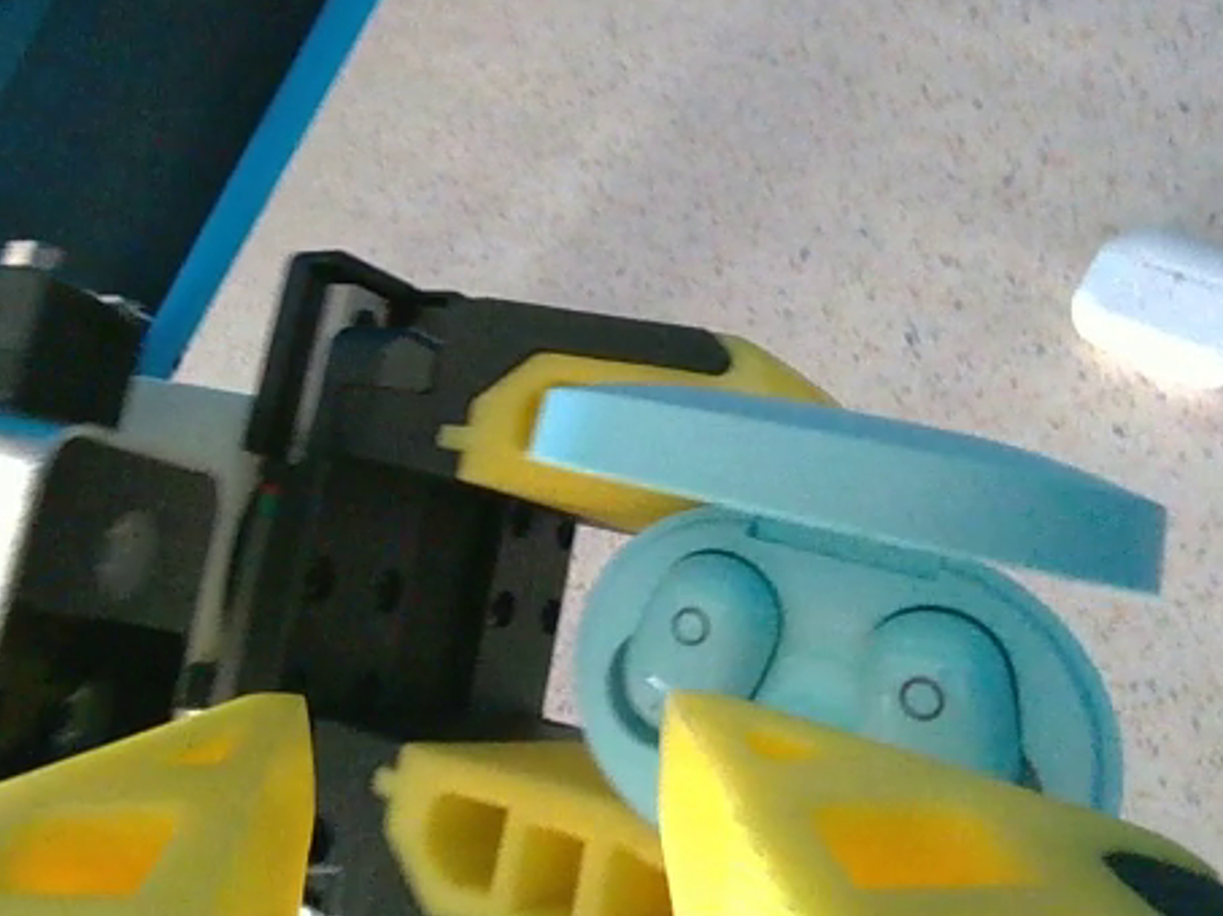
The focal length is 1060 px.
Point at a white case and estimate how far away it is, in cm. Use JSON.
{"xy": [1189, 306], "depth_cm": 34.6}
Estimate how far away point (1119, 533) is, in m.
0.082
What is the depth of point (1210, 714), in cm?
32.5
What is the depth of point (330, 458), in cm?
15.3
